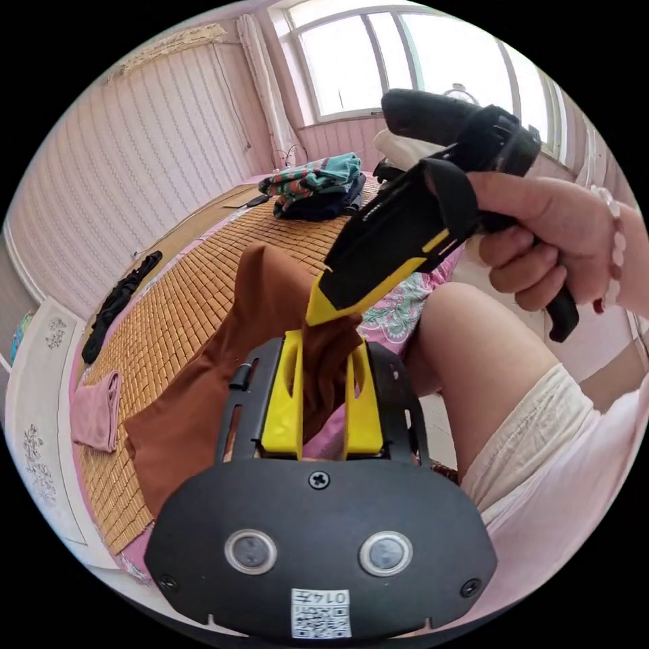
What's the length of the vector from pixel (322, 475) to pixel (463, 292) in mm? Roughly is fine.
355 millimetres
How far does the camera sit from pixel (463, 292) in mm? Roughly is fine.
282 millimetres
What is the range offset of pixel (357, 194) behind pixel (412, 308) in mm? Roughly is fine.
260 millimetres
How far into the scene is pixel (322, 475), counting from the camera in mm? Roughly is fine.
48 millimetres
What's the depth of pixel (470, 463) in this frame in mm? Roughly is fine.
165 millimetres
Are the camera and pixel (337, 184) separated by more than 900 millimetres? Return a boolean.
False
